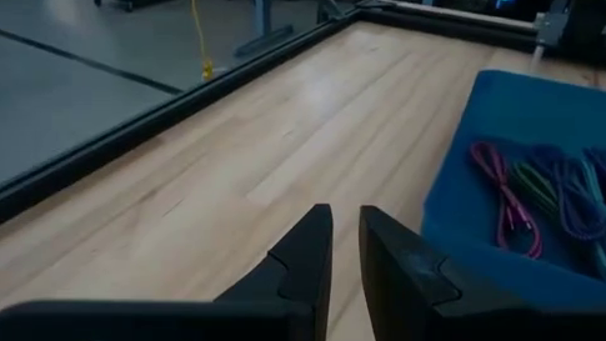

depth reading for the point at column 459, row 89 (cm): 51
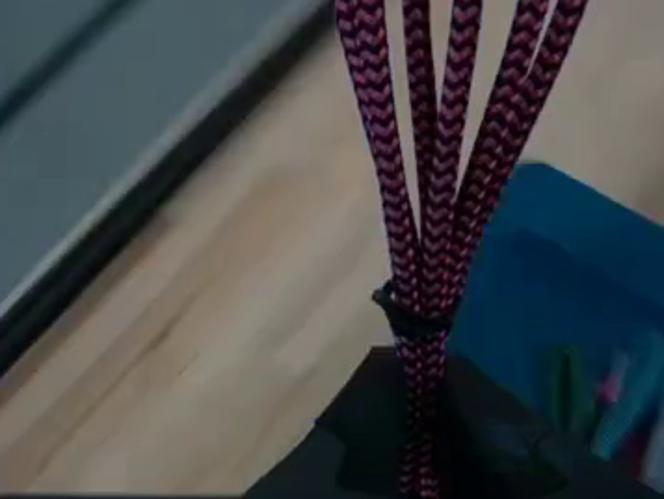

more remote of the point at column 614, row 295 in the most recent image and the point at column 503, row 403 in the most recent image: point at column 614, row 295 in the most recent image
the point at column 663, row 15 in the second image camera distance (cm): 43
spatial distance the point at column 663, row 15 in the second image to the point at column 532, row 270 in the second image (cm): 22
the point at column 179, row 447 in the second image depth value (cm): 38
